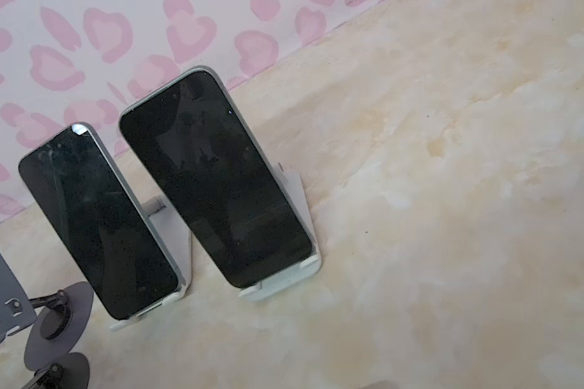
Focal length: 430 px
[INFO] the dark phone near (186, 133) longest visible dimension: 14.4 cm
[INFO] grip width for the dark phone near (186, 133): 6.9 cm
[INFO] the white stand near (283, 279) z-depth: 31.7 cm
